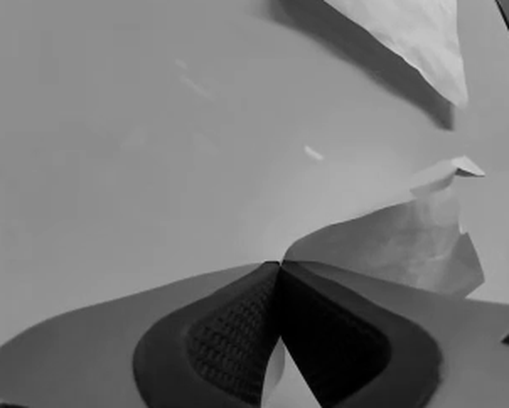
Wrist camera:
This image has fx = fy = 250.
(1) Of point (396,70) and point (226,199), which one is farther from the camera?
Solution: point (396,70)
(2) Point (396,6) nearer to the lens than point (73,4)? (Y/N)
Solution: N.
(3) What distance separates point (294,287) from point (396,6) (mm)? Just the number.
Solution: 200
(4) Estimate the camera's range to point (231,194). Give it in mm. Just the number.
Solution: 117
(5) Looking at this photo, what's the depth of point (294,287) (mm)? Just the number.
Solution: 103
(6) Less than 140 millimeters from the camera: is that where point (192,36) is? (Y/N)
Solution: Y.
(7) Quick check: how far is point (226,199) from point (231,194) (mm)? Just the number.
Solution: 3
